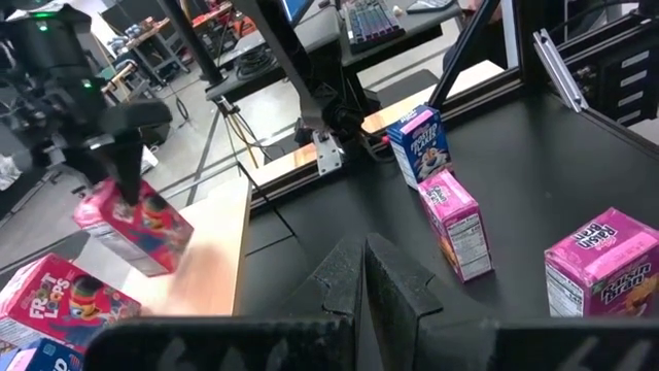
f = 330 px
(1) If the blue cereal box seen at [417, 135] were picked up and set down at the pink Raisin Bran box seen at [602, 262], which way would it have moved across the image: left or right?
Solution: right
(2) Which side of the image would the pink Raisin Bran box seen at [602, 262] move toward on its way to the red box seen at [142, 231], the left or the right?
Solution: left
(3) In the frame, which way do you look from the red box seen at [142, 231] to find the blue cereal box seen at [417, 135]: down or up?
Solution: up
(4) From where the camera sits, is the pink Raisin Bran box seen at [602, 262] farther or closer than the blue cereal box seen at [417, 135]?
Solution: closer
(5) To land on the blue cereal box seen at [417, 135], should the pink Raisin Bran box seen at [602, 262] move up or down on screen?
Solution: up
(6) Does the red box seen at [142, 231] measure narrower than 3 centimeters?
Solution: no
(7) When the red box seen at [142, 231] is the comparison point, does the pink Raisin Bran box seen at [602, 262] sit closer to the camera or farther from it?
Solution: closer
